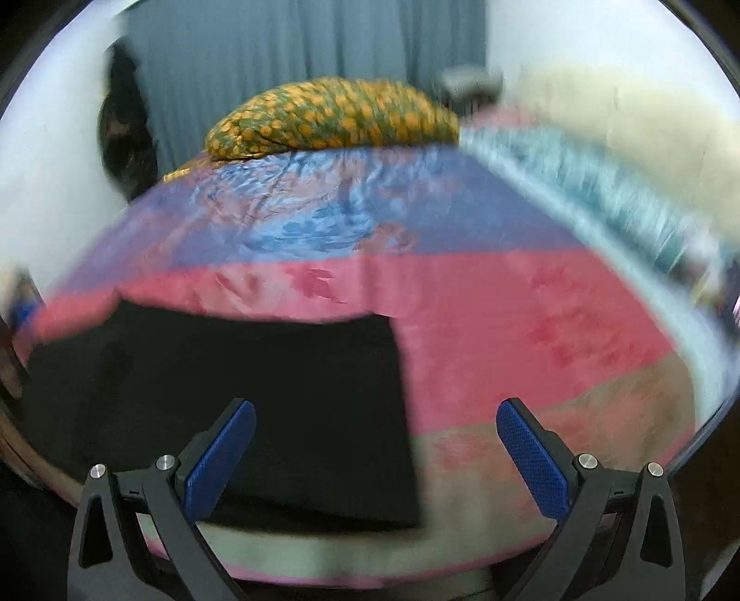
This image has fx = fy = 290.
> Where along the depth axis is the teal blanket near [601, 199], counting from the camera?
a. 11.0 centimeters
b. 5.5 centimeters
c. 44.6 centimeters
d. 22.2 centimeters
c
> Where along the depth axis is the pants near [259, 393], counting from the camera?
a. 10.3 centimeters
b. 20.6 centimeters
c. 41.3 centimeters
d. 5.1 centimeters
b
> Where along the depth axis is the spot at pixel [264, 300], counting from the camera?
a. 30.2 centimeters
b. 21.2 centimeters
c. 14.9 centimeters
a
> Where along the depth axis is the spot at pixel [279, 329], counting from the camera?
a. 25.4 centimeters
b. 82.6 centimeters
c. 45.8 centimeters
a
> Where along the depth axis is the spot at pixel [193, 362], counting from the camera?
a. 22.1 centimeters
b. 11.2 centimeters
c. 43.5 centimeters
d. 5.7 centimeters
a
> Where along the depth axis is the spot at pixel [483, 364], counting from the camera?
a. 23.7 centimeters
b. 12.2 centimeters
a
